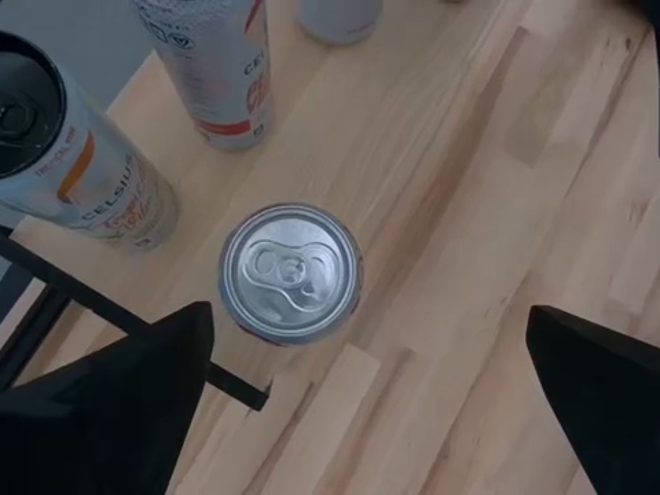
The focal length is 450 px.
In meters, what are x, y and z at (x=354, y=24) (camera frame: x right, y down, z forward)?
(0.017, -0.155, 0.309)

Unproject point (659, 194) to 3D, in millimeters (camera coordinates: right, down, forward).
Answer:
(382, -61, 502)

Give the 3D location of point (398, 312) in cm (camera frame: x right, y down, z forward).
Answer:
(7.0, 6.7, 45.6)

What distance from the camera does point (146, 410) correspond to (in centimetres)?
7.6

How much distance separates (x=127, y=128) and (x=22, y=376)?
0.27m

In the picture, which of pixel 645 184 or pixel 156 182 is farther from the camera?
pixel 645 184

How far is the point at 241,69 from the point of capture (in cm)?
21.9

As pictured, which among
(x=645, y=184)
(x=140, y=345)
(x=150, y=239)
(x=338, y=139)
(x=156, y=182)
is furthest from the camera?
(x=645, y=184)

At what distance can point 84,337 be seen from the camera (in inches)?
16.83

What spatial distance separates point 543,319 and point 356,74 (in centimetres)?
27.4

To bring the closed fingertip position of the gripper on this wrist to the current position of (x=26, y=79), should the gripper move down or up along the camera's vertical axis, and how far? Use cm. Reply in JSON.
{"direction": "up", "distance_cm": 7.8}

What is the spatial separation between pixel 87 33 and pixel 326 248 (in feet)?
4.93

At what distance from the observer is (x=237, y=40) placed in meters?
0.20

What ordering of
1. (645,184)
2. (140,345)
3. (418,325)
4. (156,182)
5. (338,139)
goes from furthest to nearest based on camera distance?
(645,184) → (418,325) → (338,139) → (156,182) → (140,345)

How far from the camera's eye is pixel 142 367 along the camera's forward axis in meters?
0.07

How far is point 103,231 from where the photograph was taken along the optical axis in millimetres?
234

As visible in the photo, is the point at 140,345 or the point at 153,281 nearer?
the point at 140,345

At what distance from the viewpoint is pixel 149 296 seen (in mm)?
295

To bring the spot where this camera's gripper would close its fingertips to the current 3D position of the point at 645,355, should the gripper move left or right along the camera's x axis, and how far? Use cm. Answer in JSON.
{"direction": "right", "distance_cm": 4.2}

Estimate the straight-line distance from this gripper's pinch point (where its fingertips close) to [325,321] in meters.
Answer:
0.08

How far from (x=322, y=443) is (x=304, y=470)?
0.03m

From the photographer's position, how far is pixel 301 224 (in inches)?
7.43

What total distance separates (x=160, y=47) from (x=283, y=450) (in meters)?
0.36

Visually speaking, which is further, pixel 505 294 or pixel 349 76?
pixel 505 294

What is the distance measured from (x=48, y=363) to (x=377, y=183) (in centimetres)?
35.1

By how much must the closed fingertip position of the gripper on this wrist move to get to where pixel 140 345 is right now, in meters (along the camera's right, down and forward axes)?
(-0.047, -0.003, -0.028)

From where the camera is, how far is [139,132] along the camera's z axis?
12.20 inches
